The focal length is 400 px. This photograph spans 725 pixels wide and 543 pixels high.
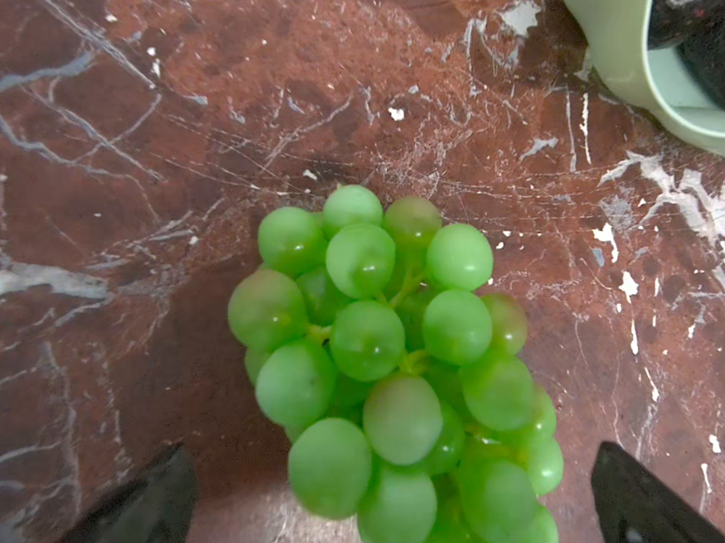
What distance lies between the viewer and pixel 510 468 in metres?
0.104

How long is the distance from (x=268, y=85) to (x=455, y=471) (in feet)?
0.433

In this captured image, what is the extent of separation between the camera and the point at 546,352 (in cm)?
16.7

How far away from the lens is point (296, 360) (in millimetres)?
99

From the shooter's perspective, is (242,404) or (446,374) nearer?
(446,374)

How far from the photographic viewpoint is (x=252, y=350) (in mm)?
114

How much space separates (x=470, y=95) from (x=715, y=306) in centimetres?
15.5

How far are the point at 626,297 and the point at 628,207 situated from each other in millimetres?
39

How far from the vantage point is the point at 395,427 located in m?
0.092

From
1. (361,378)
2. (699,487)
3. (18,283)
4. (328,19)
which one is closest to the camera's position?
(361,378)

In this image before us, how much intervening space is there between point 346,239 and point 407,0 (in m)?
0.113

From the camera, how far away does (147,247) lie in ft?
0.447

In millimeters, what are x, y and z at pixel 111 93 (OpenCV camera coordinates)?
(-82, -55, 135)

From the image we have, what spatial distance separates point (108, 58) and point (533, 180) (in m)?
0.164

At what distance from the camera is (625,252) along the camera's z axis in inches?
7.01

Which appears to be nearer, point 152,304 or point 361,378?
point 361,378

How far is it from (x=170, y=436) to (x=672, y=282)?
21.7 centimetres

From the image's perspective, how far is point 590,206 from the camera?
0.175m

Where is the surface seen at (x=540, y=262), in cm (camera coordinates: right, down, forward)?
(7.6, -0.4, 16.8)

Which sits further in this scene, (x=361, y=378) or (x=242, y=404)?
(x=242, y=404)

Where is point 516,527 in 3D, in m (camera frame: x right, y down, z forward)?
(0.037, 0.057, 0.100)

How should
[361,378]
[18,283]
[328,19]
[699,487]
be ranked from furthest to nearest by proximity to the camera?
[699,487] > [328,19] > [18,283] > [361,378]

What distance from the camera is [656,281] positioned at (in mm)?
181
